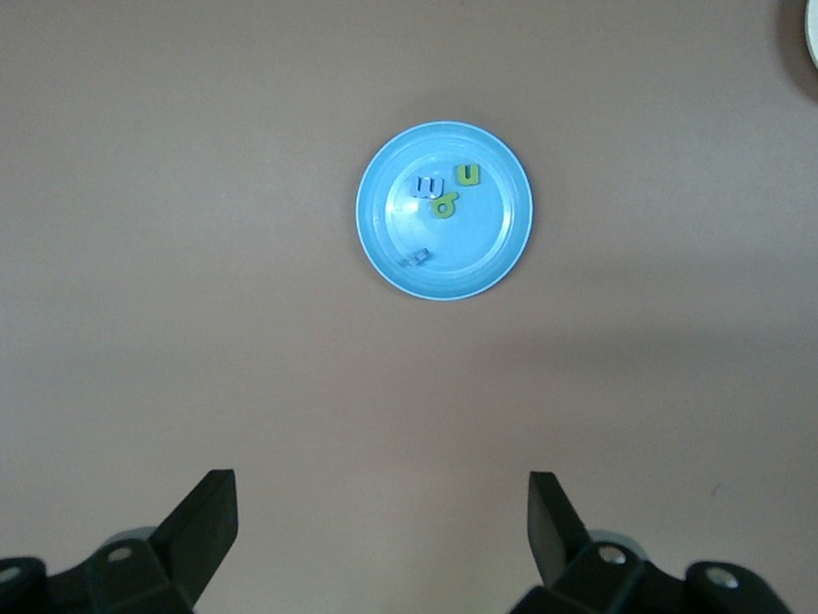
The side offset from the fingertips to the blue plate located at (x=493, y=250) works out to 0.103 m to the right.
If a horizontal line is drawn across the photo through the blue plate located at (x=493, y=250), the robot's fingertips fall below it.
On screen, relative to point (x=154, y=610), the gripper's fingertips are higher.
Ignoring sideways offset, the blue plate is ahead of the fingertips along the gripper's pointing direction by 0.421 m.
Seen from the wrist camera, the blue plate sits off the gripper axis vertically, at 0.098 m up.
